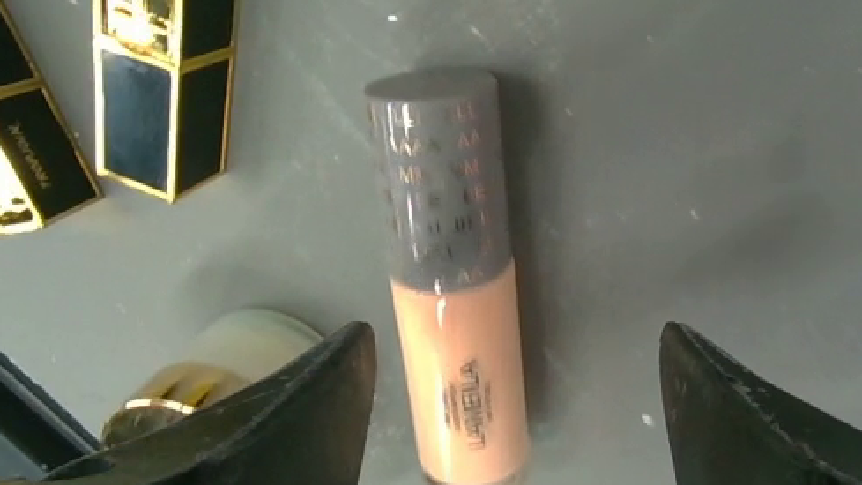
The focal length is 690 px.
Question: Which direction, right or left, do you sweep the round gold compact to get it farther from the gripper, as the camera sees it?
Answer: left

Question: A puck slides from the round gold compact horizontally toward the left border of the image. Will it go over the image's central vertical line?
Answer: no

